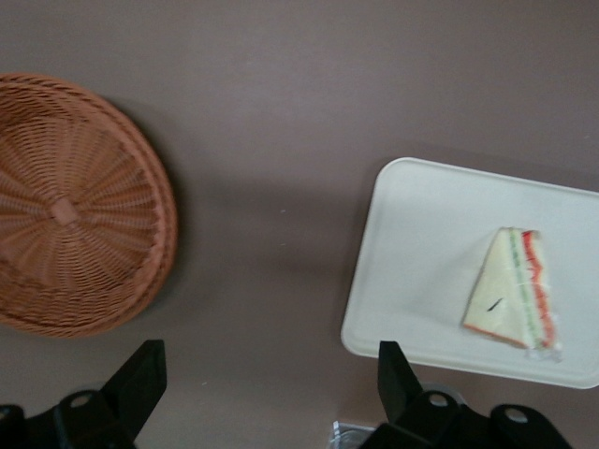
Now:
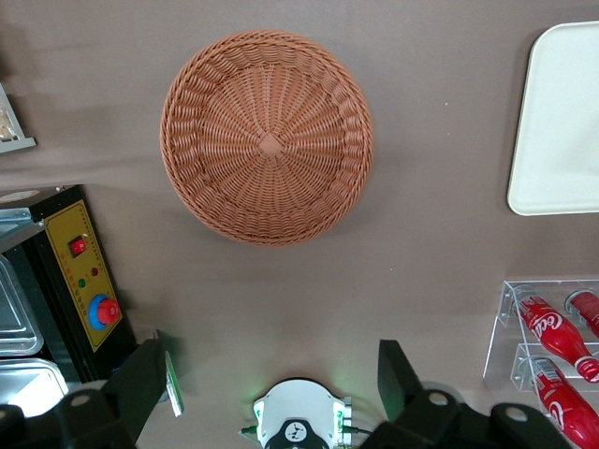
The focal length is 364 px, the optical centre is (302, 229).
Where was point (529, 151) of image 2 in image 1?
[370, 283]
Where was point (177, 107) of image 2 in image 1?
out of view
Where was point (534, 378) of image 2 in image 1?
out of view
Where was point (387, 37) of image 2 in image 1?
[220, 123]
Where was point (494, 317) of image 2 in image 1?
out of view
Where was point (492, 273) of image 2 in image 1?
[322, 411]
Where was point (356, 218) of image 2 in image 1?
[166, 316]
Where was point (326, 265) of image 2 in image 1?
hidden
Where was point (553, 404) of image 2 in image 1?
out of view
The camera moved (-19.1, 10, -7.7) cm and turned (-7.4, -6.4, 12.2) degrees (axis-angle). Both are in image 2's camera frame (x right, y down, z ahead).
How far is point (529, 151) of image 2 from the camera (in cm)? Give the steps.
In image 1: (370, 283)
Lens distortion: small
Corrected for the turn = (370, 283) rotated by (7.4, 6.4, -12.2) degrees = (417, 217)
Shift in x = 417 − 529 = -112 px
Pixels from centre = 417 − 302 = 115 px
Depth = (focal length × move right − pixels from centre × move ahead) / shift = (364 × (-19.1) − 115 × (-7.7)) / (-112) = (-6952.4 − (-885.5)) / (-112) = -6066.9 / (-112) = 54.2 cm
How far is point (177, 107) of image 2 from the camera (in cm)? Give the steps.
In image 1: out of view, so can't triangulate
Estimated depth ≈ 48.5 cm
